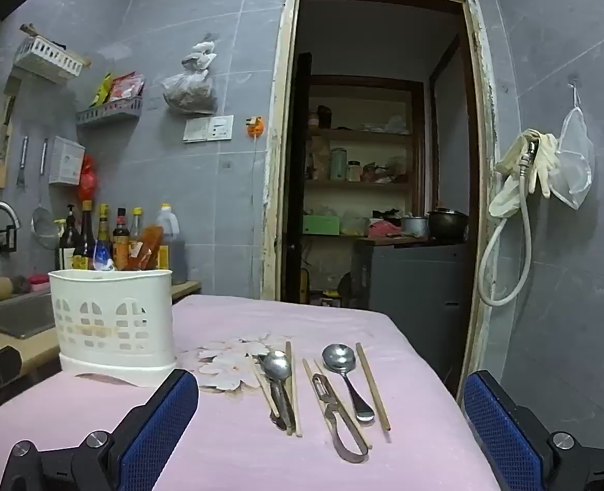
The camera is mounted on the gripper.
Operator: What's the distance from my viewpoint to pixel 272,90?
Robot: 37.8 inches
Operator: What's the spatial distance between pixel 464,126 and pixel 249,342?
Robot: 60.4 inches
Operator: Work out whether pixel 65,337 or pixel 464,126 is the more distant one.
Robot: pixel 464,126
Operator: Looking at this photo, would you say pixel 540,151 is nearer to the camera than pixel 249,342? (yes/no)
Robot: no
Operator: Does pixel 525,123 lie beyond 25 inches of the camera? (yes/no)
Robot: yes
